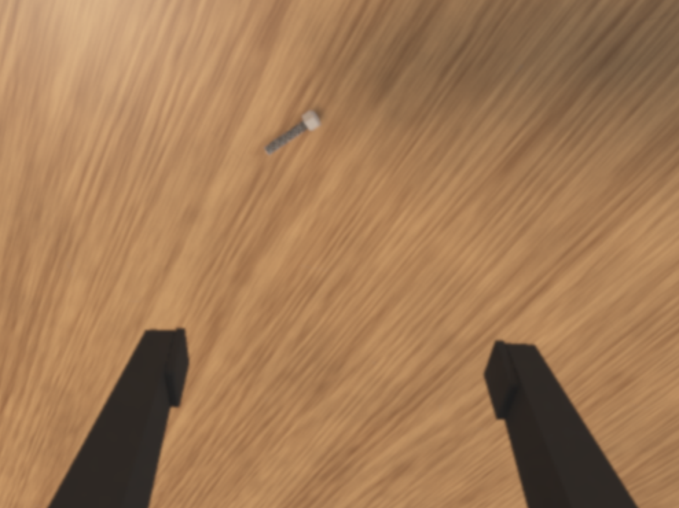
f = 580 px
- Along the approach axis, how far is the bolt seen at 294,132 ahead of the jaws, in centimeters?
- 10.9 cm.
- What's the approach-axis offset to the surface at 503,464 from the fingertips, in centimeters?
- 11.3 cm.
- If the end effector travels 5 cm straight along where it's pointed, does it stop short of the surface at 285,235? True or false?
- True.
